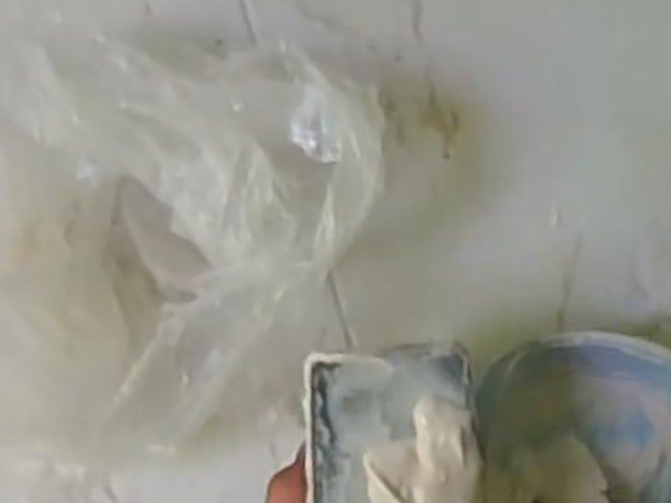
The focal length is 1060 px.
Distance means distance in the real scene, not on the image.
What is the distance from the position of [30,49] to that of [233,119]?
3.66 inches

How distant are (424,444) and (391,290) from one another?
0.465 ft

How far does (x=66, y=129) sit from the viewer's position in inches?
19.37

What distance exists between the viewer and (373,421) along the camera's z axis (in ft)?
1.450

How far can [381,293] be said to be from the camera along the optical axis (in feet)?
1.863

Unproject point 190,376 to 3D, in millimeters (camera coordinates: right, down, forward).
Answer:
(-68, 59, 503)

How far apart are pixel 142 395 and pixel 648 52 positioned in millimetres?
338

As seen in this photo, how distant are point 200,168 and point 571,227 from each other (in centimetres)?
21.3

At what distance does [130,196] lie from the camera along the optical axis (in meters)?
0.566

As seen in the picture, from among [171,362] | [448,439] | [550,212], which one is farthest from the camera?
[550,212]

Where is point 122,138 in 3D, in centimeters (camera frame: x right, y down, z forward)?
(-9.7, -5.2, 49.6)

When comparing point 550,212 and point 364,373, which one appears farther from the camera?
point 550,212

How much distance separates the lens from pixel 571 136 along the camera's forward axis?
1.928 feet

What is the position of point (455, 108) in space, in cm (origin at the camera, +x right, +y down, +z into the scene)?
(6.8, -8.0, 59.0)

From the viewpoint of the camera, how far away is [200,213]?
49.9 centimetres

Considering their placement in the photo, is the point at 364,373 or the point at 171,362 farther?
the point at 171,362

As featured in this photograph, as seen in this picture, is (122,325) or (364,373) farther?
(122,325)

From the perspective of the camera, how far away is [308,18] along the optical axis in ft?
1.940

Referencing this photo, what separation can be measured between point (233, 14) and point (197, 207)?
14.7 centimetres

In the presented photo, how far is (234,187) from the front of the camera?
0.483 metres

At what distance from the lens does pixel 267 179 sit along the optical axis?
48.1 cm

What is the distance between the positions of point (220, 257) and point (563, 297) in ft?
0.638

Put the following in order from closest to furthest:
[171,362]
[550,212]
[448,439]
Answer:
[448,439], [171,362], [550,212]
